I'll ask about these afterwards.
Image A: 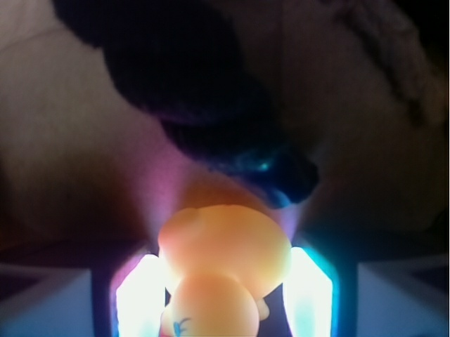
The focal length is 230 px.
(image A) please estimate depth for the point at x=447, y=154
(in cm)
About 5 cm.

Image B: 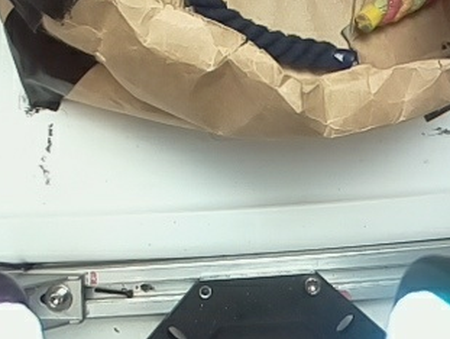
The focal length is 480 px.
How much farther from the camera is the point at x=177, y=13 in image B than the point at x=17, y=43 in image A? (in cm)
13 cm.

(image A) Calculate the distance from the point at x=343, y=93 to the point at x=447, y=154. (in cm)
About 3 cm.

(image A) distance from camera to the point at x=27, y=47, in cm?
About 4 cm.

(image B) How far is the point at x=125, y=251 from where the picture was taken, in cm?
About 29 cm.

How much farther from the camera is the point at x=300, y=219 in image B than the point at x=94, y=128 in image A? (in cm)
24 cm.

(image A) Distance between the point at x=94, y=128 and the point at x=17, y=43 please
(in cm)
About 2 cm.

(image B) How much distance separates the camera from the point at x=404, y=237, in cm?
About 29 cm.

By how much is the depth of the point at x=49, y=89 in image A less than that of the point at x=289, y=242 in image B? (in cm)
24 cm.

